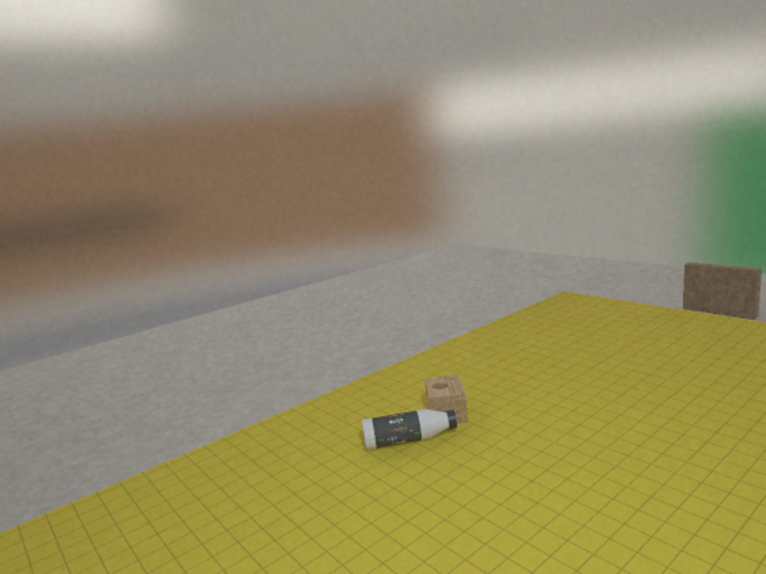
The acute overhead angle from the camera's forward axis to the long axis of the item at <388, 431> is 85 deg.
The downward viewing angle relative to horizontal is 14 deg.
